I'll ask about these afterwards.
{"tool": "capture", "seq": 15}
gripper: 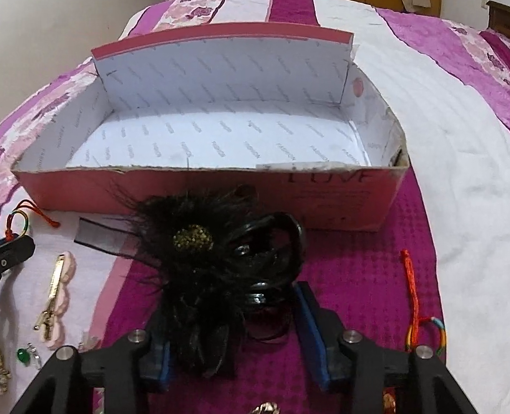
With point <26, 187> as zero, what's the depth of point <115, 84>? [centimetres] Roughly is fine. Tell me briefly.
About 10cm further away.
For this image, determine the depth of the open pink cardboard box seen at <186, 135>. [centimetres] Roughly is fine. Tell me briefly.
Around 21cm.
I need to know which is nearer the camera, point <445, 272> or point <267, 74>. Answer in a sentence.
Point <445, 272> is closer to the camera.
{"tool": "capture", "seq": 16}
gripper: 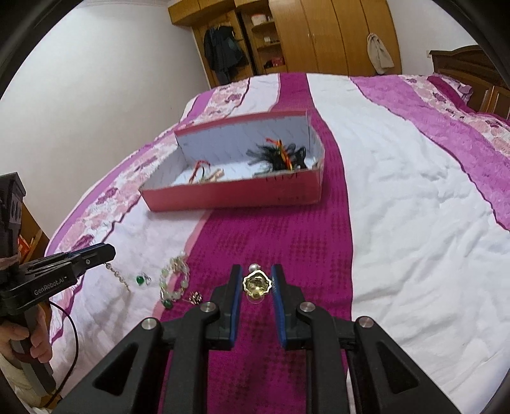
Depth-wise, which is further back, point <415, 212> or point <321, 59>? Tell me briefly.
point <321, 59>
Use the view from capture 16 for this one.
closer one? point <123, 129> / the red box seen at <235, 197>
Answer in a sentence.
I'd say the red box seen at <235, 197>.
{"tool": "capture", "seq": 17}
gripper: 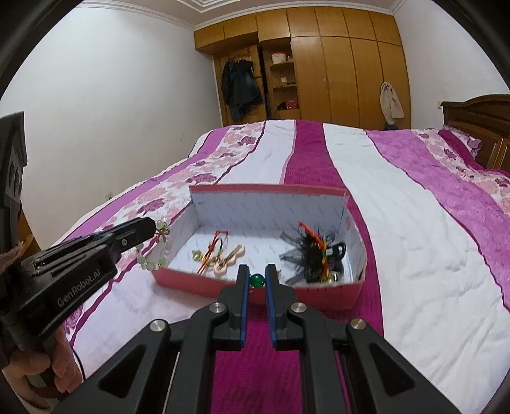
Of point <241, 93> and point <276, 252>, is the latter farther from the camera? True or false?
False
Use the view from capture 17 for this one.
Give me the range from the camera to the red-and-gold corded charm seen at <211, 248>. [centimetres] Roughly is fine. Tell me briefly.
30cm.
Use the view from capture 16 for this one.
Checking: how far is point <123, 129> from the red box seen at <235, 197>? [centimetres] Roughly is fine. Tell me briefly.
Roughly 192cm in a straight line.
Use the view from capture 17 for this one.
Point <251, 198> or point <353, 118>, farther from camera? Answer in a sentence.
Point <353, 118> lies farther out.
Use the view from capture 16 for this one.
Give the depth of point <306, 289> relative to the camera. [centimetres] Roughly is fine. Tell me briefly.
Close to 15cm.
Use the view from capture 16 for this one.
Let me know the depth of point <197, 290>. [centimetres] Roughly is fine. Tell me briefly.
Estimated at 18cm.
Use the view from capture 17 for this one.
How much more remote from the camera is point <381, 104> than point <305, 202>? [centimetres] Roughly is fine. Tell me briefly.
by 146cm
